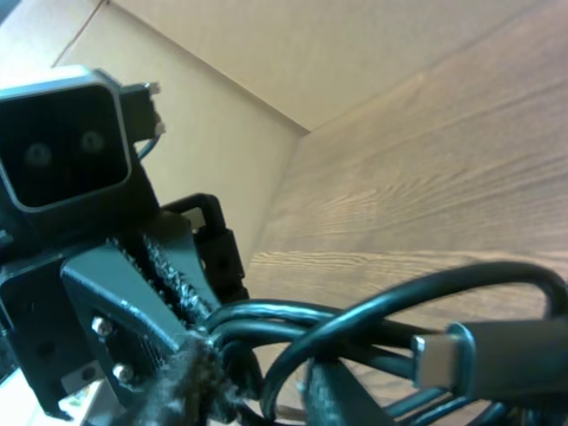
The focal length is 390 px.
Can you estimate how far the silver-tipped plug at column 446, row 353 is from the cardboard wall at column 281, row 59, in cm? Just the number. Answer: 88.5
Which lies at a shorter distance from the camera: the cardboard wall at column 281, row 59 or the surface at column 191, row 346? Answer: surface at column 191, row 346
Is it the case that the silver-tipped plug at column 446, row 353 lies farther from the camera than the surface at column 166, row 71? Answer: No.
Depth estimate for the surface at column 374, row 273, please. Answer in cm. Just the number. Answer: 57.7
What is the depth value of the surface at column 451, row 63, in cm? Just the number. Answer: 66.2
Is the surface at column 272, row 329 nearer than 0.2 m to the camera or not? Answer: Yes.
